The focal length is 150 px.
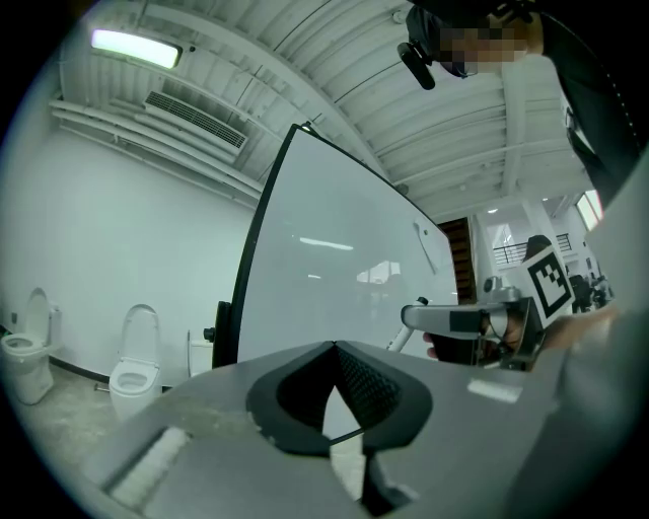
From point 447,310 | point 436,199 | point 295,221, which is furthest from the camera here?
point 436,199

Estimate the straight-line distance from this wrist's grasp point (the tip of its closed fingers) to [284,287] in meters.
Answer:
0.190

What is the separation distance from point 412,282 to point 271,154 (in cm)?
200.0

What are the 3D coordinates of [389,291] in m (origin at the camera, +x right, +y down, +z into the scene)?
(0.190, 0.089, 0.440)

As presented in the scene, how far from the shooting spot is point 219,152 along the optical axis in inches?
48.60

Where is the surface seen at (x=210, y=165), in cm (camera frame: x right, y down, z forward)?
(-133.4, -110.5, 132.5)

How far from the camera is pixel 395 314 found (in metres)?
0.433

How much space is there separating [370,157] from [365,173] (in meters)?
1.166

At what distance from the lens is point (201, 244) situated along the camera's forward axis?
4.902 ft

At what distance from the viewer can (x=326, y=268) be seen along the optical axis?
0.338 metres

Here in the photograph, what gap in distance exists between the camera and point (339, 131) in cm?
127.7

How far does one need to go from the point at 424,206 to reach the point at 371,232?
7.949 feet

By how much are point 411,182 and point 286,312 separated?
233.2 centimetres

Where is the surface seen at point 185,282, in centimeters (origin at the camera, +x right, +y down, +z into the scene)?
(-157.2, 22.5, 132.7)

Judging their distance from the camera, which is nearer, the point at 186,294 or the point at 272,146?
the point at 186,294

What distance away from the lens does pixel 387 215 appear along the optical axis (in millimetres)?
535

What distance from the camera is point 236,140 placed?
1177 mm

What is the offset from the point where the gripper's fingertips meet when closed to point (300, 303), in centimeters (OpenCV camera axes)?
(-5.9, 2.8, 17.9)

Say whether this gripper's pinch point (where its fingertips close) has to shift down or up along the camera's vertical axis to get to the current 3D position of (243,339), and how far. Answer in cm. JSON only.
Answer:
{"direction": "down", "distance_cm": 7.4}

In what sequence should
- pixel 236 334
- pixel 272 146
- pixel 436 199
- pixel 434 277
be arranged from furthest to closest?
1. pixel 436 199
2. pixel 272 146
3. pixel 434 277
4. pixel 236 334

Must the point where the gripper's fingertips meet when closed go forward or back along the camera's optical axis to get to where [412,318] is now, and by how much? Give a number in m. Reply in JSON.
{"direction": "forward", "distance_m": 0.034}

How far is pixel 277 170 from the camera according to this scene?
12.86 inches

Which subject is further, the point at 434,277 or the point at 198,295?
the point at 198,295

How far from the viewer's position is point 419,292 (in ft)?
1.762

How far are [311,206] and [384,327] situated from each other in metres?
0.380

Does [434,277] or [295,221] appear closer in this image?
[295,221]

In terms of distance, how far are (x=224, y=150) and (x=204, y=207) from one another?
2.389ft
